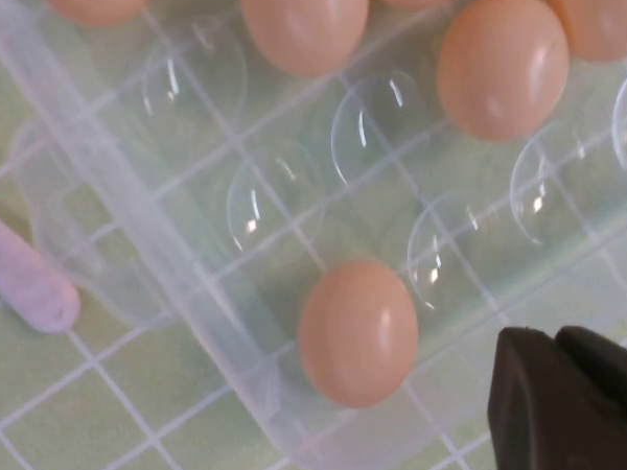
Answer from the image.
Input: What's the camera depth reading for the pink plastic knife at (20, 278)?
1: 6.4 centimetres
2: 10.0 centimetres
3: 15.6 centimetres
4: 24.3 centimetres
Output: 4
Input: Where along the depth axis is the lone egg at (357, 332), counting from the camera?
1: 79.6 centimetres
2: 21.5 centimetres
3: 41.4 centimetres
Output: 2
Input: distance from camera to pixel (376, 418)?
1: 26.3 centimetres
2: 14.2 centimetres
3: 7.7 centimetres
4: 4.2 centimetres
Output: 1
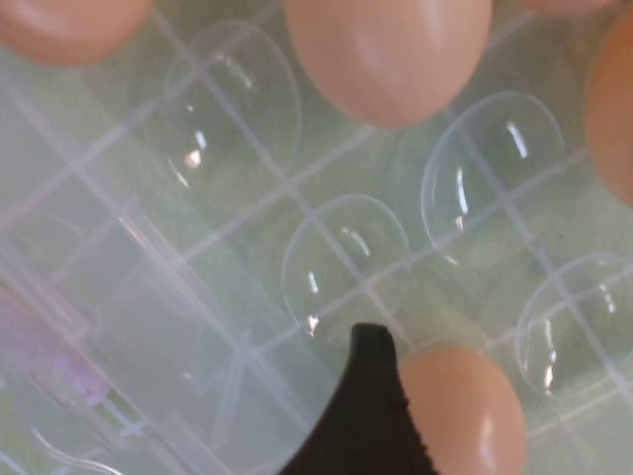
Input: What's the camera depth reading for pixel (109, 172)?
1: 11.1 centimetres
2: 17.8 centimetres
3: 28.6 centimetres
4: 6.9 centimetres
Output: 2
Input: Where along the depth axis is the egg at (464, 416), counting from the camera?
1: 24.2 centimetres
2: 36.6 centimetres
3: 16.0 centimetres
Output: 3
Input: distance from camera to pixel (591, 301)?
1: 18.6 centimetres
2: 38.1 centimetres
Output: 1
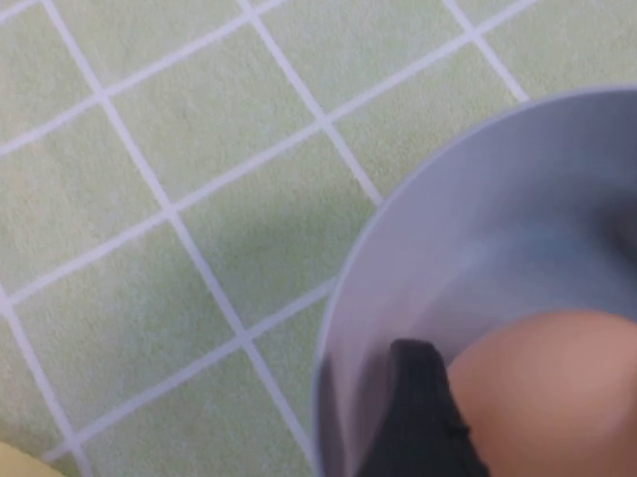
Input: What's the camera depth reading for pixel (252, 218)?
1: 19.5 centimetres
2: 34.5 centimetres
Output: 1
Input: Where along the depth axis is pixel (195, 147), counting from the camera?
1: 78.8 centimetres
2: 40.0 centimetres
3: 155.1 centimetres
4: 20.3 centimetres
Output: 4
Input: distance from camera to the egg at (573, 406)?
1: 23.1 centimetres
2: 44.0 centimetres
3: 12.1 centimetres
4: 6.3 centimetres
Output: 3
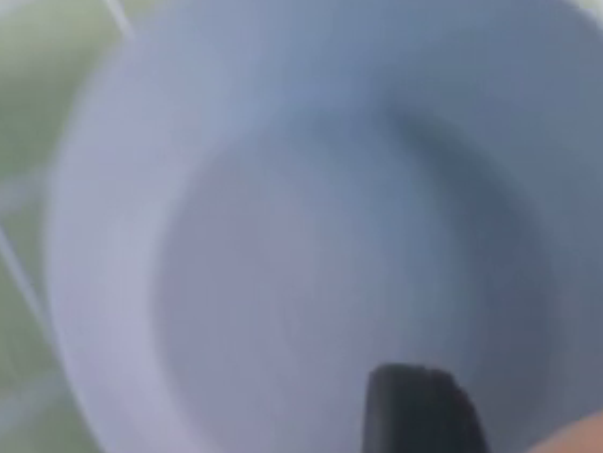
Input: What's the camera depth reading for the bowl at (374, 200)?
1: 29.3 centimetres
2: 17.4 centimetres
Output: 1
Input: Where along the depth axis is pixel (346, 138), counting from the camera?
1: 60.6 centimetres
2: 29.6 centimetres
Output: 2
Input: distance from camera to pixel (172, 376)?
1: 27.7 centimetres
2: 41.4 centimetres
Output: 1
